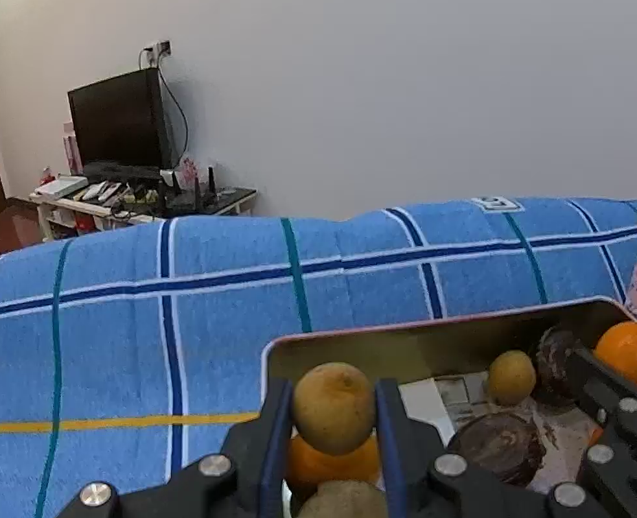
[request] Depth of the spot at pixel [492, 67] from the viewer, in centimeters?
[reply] about 93.1 centimeters
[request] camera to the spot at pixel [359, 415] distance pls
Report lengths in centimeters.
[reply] about 10.2 centimeters
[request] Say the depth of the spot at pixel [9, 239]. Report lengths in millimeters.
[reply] about 2543 millimeters
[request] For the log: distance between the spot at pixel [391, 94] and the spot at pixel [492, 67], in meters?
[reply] about 0.320 meters
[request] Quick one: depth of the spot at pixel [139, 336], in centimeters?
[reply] about 21.0 centimeters
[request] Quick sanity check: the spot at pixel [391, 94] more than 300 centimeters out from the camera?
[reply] nope
